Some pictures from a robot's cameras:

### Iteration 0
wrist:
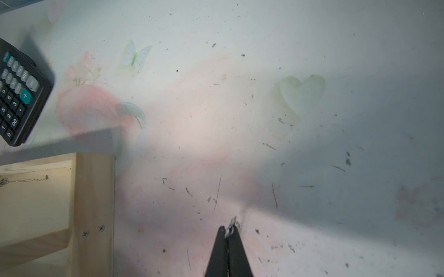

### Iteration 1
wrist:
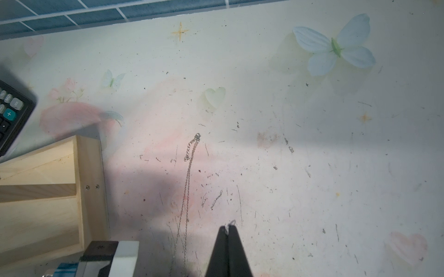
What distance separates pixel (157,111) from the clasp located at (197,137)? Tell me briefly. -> I get 8.3 cm.
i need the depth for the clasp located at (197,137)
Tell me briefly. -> That's 24.4 cm.
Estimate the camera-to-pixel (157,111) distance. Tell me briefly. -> 26.3 cm.
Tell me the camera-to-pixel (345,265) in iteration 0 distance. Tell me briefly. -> Maybe 10.8 cm.
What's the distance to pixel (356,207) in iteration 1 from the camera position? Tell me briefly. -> It's about 19.7 cm away.
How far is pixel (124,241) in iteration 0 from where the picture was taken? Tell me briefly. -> The depth is 17.2 cm.
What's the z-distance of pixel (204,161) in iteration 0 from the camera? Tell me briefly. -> Close to 15.1 cm.
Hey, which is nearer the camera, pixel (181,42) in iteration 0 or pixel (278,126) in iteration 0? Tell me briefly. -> Pixel (278,126) in iteration 0, I think.
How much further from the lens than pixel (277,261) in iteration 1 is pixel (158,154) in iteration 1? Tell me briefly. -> The gap is 4.9 cm.
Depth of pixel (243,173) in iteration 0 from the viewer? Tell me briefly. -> I'd estimate 13.8 cm.
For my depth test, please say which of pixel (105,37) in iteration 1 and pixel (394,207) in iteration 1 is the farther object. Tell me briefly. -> Pixel (105,37) in iteration 1 is further away.
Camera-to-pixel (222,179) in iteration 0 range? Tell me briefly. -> Somewhere near 14.3 cm.
